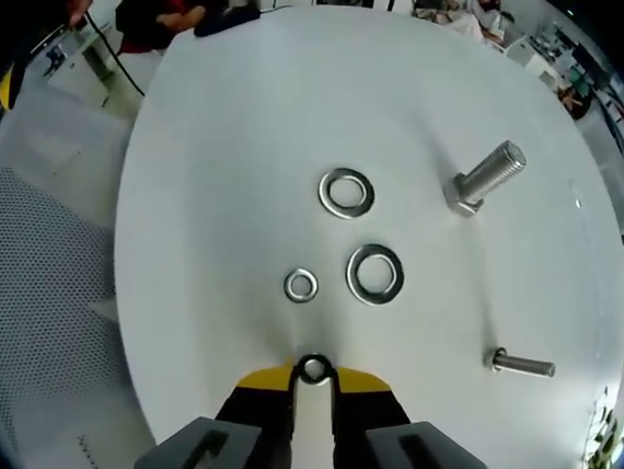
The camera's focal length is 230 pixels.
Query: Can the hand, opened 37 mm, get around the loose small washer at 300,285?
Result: Yes
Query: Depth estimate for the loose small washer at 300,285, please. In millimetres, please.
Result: Approx. 130 mm
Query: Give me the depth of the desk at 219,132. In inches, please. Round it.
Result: Approx. 6 in
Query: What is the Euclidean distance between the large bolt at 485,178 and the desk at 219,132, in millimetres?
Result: Approx. 189 mm
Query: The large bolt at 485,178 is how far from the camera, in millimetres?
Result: Approx. 102 mm
